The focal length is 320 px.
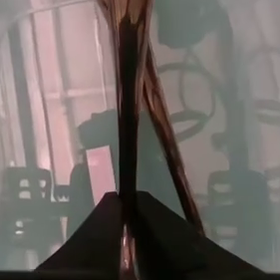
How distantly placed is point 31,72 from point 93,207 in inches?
2.41

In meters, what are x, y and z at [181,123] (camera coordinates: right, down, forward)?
(0.016, -0.006, 0.134)

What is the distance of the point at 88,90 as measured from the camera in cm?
13.0

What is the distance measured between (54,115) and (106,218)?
62 millimetres

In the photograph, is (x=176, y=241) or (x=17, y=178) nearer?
(x=176, y=241)

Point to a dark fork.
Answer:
[126,86]

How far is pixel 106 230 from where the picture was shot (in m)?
0.075

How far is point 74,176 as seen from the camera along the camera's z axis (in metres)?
0.130

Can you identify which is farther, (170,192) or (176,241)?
(170,192)

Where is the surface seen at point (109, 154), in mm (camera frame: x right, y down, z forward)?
(-13, 6, 132)

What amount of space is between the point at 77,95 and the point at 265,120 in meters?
0.076

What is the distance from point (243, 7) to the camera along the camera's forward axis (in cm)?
13.5

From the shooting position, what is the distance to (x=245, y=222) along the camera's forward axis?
0.445 feet

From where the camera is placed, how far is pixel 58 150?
0.130 metres

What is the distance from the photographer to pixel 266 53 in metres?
0.136

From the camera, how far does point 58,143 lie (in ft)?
0.425

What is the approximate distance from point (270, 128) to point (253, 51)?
3.1cm
